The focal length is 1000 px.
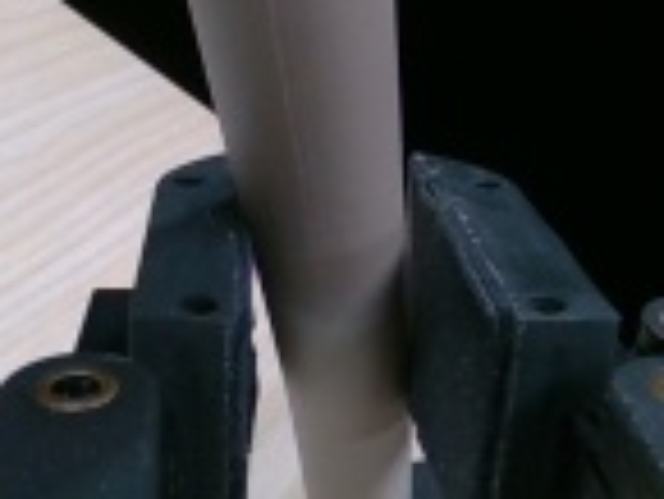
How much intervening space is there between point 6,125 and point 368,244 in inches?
13.82

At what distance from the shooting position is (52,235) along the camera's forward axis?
0.376 metres

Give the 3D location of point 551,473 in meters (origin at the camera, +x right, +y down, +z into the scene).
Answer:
(0.018, 0.019, 0.084)

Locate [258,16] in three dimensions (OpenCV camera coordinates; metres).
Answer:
(-0.006, -0.018, 0.077)

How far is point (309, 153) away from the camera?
0.086 meters

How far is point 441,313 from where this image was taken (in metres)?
0.094

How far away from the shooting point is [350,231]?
9.2cm

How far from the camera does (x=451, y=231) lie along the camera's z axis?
0.094m

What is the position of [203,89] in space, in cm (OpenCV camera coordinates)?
(-18.8, -23.2, 143.0)

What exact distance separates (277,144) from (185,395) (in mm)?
23

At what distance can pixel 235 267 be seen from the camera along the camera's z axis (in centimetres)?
8.8

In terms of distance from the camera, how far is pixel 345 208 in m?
0.090

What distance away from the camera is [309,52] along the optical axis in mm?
79

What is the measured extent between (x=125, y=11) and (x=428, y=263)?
4.675 feet

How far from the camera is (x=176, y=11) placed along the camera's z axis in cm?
140.0
